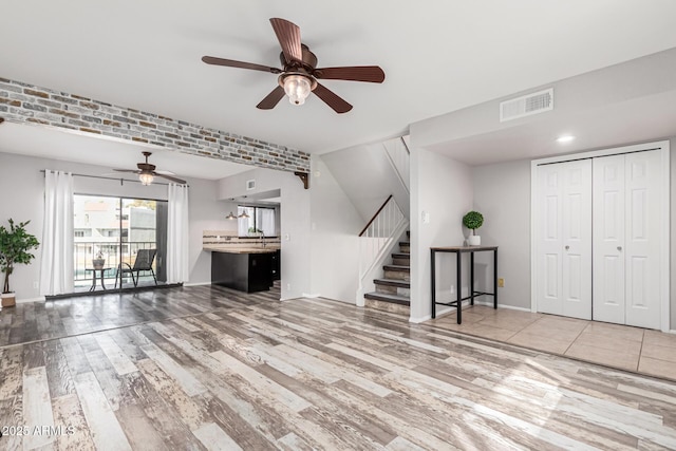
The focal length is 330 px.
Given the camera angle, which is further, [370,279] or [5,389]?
[370,279]

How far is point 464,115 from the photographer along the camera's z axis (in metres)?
3.79

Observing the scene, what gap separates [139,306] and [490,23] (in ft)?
19.9

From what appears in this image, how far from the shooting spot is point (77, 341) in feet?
12.0

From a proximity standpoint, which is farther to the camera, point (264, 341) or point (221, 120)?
point (221, 120)

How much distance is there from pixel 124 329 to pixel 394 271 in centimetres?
386

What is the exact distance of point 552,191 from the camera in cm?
469

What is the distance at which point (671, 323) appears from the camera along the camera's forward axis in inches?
149

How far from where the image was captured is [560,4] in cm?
209

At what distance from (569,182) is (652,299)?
5.53 feet

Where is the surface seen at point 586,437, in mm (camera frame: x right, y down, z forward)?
(1421, 1213, 1895)

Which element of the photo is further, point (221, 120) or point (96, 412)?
point (221, 120)

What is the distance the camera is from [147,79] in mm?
3096

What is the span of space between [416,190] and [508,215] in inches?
71.9

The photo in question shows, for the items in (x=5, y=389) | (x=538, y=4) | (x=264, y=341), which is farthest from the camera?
(x=264, y=341)

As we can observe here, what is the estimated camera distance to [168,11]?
7.06 ft

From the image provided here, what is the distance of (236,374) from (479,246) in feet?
11.8

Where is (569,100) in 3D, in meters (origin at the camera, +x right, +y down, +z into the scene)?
(2.14, -1.15, 3.07)

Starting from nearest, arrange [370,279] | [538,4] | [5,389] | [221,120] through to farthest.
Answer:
[538,4], [5,389], [221,120], [370,279]

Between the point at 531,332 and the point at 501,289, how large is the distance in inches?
53.5

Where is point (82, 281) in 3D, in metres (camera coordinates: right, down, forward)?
(-5.44, 1.19, 7.07)

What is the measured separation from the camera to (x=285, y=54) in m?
2.21

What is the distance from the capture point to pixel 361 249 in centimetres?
554
